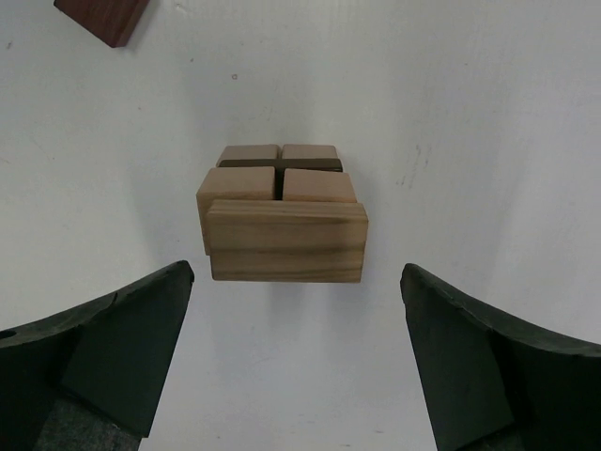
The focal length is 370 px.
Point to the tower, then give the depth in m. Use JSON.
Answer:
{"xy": [282, 225], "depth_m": 0.137}

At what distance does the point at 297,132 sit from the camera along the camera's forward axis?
0.678ft

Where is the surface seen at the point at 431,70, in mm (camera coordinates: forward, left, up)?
(192, -65, 80)

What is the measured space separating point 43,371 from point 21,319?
0.866ft

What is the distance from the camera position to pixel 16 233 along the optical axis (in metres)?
0.23

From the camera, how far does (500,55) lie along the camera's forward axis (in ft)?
0.62

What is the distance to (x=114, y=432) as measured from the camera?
0.09 metres

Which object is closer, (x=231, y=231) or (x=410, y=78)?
(x=231, y=231)

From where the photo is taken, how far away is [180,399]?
31.9 cm

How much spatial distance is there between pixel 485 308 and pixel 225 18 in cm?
17.1

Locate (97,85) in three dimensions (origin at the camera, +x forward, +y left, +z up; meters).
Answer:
(0.192, 0.111, 0.073)

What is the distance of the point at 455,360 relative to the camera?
3.65 inches

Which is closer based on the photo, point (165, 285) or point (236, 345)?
point (165, 285)

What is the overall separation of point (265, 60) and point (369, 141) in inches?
2.81

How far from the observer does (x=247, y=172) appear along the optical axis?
0.540 feet

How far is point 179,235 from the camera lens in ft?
0.78

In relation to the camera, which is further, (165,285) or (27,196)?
(27,196)

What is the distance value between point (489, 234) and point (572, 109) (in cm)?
8.5
